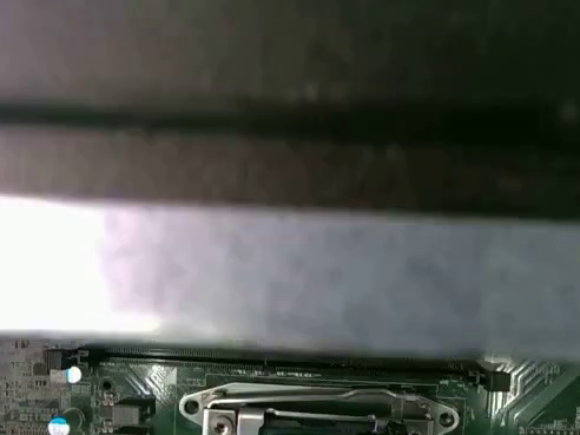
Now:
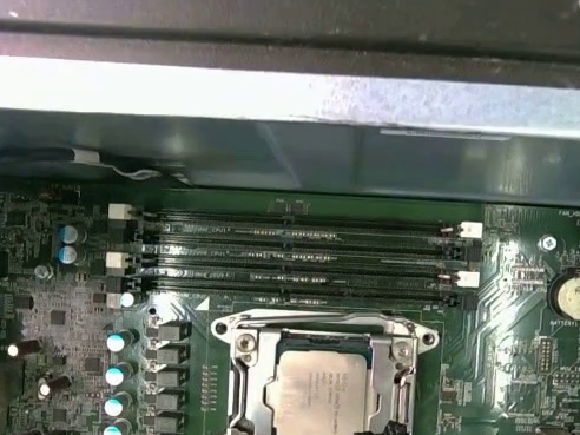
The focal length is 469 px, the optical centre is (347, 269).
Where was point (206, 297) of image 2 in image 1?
[173, 369]
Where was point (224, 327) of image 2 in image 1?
[195, 405]
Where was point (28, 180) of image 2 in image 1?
out of view
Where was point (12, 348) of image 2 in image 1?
out of view
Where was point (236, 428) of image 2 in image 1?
out of view
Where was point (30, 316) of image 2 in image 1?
out of view
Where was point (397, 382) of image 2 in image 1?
out of view
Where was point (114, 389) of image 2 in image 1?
out of view
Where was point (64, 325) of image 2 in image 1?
out of view
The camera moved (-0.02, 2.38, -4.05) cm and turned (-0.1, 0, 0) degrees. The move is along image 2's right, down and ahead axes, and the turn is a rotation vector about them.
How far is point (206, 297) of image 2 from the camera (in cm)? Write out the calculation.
In image 1: (173, 369)
Lens distortion: small
With the camera's turn undone = (173, 369) rotated by (0.1, 0, 0) degrees = (173, 368)
Parallax in y = 368 - 297 = 71 px
Pixels from centre = 368 - 269 = 99 px
Depth = (focal length · move down - pixels from centre · move ahead) / parallax = (469 · 2.38 - 99 · (-4.05)) / 71 = (1116.22 - (-400.95)) / 71 = 1517.17 / 71 = 21.4 cm
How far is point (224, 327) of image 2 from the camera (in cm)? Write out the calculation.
In image 1: (195, 405)
Lens distortion: small
With the camera's turn undone = (195, 405) rotated by (0.1, 0, 0) degrees = (195, 404)
Parallax in y = 404 - 327 = 77 px
Pixels from centre = 404 - 269 = 135 px
Depth = (focal length · move down - pixels from centre · move ahead) / parallax = (469 · 2.38 - 135 · (-4.05)) / 77 = (1116.22 - (-546.75)) / 77 = 1662.97 / 77 = 21.6 cm
